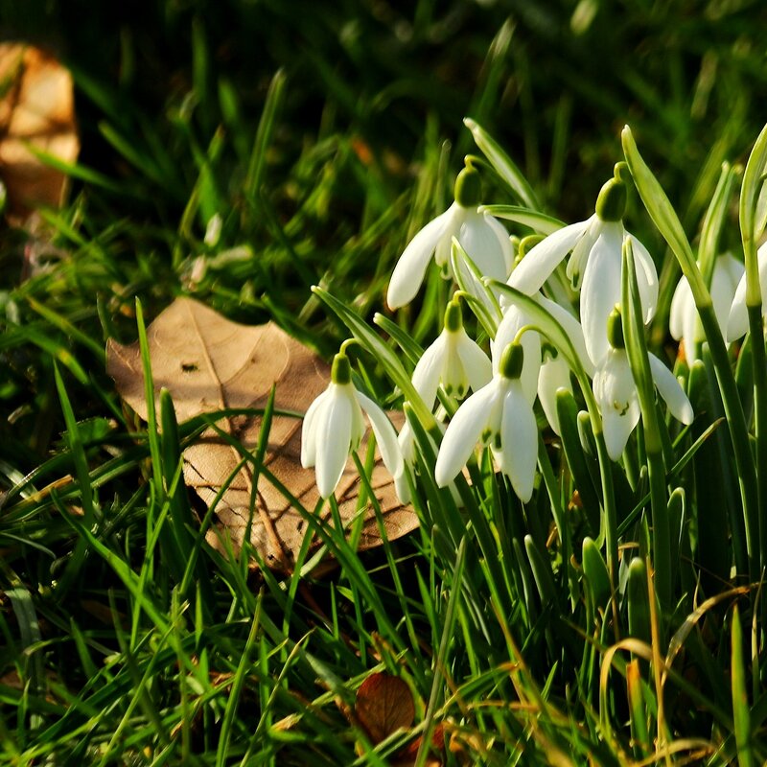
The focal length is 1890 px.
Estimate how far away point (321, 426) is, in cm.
31.8
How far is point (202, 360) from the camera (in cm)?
42.1
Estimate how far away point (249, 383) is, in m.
0.414
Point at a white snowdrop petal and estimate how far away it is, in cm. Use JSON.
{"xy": [600, 291], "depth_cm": 31.1}
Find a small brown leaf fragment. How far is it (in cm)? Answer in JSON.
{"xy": [245, 383], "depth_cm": 41.4}
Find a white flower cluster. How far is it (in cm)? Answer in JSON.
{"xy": [588, 336], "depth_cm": 31.1}
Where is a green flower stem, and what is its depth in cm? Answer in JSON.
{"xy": [759, 351], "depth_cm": 31.0}
